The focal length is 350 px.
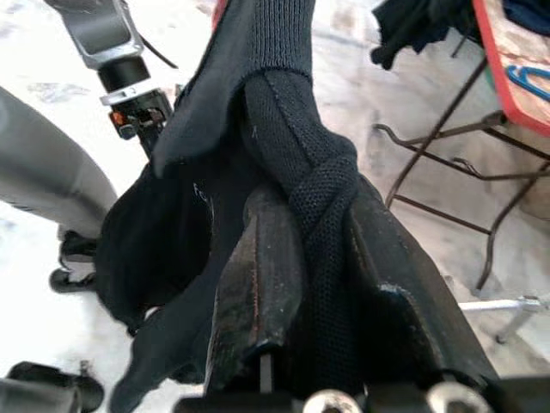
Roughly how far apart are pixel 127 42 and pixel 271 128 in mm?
303

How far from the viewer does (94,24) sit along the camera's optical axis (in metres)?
0.305

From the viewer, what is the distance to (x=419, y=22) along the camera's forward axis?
0.821 metres

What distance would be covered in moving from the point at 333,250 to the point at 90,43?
0.340m

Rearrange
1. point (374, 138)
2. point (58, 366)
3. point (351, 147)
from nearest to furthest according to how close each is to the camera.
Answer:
1. point (351, 147)
2. point (58, 366)
3. point (374, 138)

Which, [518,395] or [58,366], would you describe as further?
[58,366]

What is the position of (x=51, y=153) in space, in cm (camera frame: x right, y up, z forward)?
(-20.4, 4.4, 31.9)

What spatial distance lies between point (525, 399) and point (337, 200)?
47mm

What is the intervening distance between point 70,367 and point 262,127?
86.1cm

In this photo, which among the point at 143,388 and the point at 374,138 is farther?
the point at 374,138

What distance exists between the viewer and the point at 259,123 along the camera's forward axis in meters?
0.086

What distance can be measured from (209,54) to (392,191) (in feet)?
3.385

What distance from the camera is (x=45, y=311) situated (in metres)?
0.769

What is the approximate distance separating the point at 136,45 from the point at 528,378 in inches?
14.32

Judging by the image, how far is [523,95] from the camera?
51.6 cm

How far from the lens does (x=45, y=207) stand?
1.168ft

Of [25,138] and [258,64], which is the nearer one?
[258,64]

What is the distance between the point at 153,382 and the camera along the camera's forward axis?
0.668 feet

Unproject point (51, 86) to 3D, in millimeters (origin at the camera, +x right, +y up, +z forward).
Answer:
(-653, 338, 1022)

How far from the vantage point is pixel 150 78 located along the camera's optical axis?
0.349 meters

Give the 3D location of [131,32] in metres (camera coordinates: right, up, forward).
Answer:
(-0.131, 0.156, 0.320)

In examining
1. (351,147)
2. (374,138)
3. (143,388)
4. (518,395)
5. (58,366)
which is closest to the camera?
(518,395)

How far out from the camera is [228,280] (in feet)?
0.200
